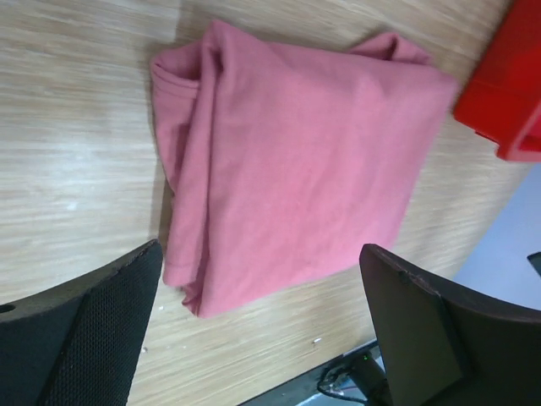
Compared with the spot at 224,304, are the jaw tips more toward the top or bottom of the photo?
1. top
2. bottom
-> 1. top
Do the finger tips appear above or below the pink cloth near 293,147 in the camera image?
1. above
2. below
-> 2. below
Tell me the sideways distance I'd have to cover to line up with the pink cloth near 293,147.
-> Right 0.7 in
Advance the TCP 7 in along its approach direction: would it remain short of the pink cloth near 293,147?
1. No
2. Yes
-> 1. No
